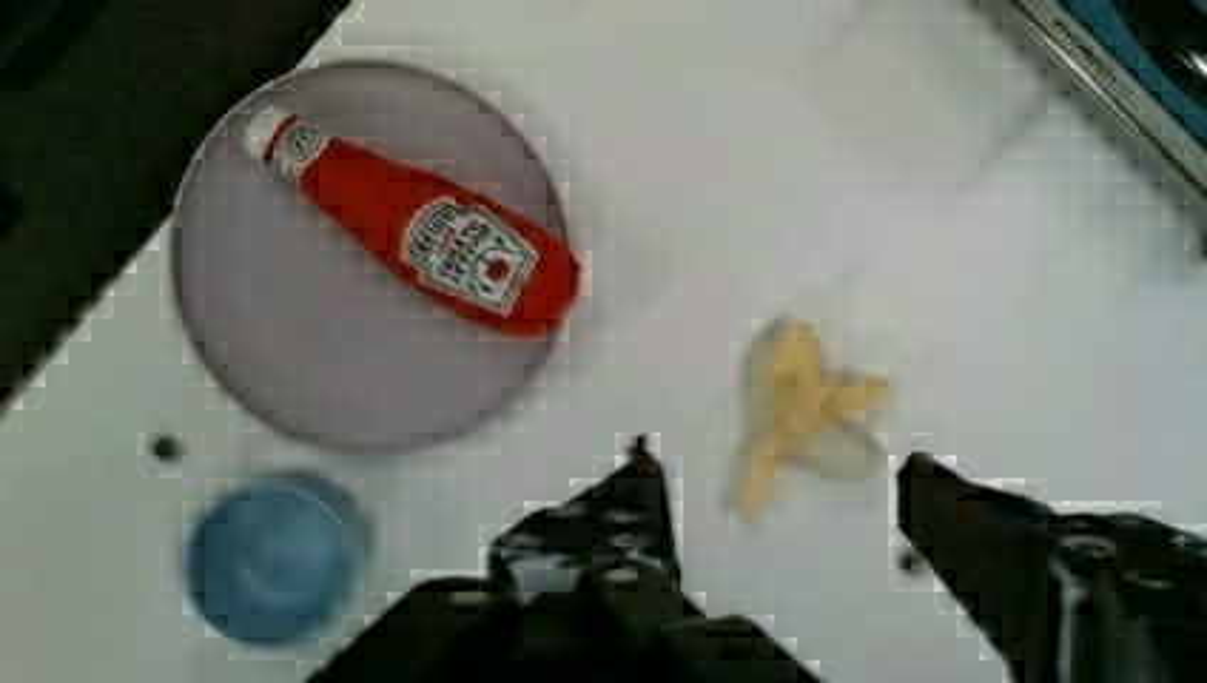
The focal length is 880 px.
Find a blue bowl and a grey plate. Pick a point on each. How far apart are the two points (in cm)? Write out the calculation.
Blue bowl: at (269, 556), depth ≈ 54.9 cm
Grey plate: at (269, 354), depth ≈ 55.0 cm
Difference in the image plane ≈ 12.6 cm
Depth difference = 55.0 - 54.9 = 0.1 cm
Distance = √(difference in the image plane² + depth difference²) = √(12.6² + 0.1²) = 12.6 cm
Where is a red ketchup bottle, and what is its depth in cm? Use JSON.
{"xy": [428, 243], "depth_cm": 50.7}
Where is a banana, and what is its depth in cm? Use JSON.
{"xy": [795, 408], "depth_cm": 56.8}
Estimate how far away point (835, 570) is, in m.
0.56
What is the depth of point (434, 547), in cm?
55.8
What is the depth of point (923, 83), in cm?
57.9
